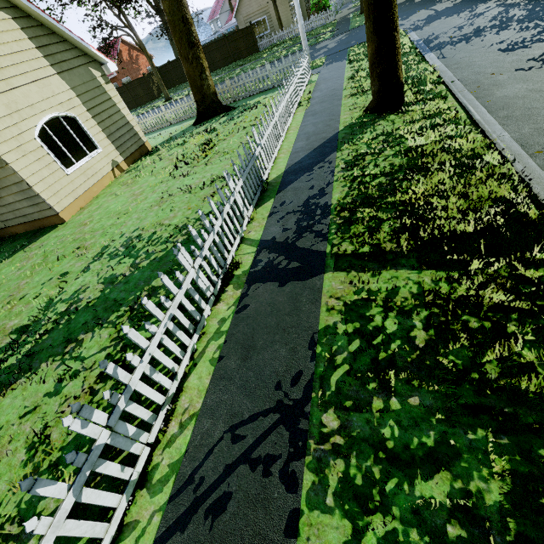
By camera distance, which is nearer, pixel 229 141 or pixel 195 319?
pixel 195 319

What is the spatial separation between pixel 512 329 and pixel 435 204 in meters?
2.14

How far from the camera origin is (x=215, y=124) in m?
12.2

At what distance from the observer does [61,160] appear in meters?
9.42

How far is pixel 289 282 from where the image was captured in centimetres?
397

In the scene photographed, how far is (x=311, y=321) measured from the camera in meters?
3.38

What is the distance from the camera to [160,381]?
10.1 feet

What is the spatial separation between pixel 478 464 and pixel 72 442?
4.13 metres

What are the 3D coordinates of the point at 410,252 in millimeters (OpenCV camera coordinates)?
(1866, -258, 3674)

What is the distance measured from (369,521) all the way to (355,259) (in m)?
2.80

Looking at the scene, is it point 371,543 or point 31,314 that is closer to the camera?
point 371,543

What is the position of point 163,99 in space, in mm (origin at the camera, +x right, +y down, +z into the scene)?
(-11573, -18381, 29047)

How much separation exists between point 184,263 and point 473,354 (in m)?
3.37

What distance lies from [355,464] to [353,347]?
108cm

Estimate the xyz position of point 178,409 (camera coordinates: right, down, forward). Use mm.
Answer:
(-1075, 1585, 3141)

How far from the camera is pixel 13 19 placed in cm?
842

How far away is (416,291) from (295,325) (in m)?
1.51

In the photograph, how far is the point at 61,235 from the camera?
334 inches

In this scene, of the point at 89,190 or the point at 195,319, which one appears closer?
the point at 195,319

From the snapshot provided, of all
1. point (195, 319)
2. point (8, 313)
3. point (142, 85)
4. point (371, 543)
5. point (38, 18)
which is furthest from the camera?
point (142, 85)

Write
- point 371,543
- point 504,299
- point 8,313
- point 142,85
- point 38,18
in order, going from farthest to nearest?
point 142,85 → point 38,18 → point 8,313 → point 504,299 → point 371,543

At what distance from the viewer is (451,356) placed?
263 centimetres

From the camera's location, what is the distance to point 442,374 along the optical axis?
2.51m
